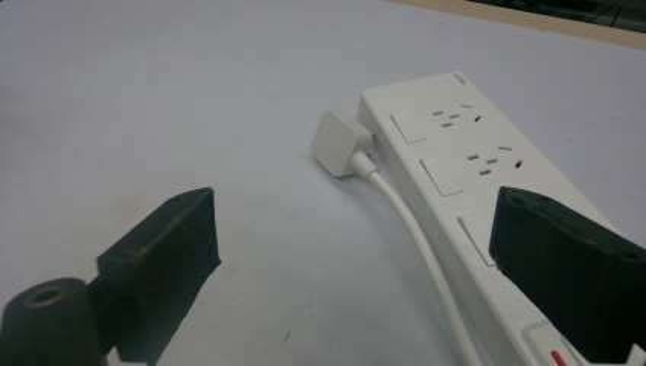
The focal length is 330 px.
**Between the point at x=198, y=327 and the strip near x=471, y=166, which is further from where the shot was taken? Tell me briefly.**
The more distant is the strip near x=471, y=166.

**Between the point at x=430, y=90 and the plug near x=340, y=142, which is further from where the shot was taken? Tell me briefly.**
The more distant is the point at x=430, y=90.

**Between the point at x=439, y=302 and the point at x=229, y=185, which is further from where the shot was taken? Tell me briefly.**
The more distant is the point at x=229, y=185.

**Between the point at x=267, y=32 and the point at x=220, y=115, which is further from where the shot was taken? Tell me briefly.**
The more distant is the point at x=267, y=32.

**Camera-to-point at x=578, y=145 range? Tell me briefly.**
About 24.4 centimetres from the camera.

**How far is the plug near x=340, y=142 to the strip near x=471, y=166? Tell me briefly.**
Roughly 8.1 centimetres.

